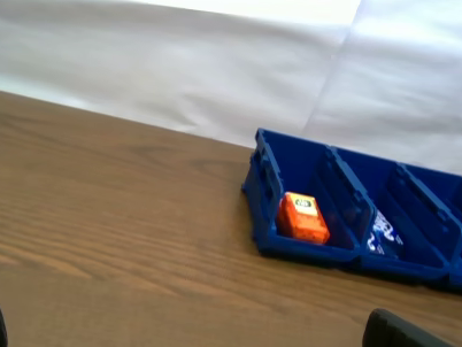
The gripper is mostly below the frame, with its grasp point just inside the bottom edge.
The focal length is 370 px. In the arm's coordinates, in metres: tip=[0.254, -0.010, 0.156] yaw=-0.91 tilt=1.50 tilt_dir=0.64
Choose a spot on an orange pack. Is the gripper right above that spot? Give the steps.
Orange pack: at (301, 223)
Where the gripper would land: below the picture
Error right in the picture ≈ 0.142 m
Error up in the picture ≈ 0.258 m
Picture right, in the arm's axes = (cos(yaw), sin(yaw)) = (cos(-0.91), sin(-0.91)) = (0.614, -0.790)
Picture up, in the arm's axes = (-sin(yaw), cos(yaw)) = (0.790, 0.614)
Move = error right × picture right + error up × picture up = 0.142 × (0.614, -0.790) + 0.258 × (0.790, 0.614) = (0.291, 0.046) m
Target = tip + move = (0.254, -0.010) + (0.291, 0.046) = (0.545, 0.036) m
Length of the move = √(0.291² + 0.046²) = 0.295 m
Lined up (within 0.02 m)? 0.295 ≥ 0.02, so no
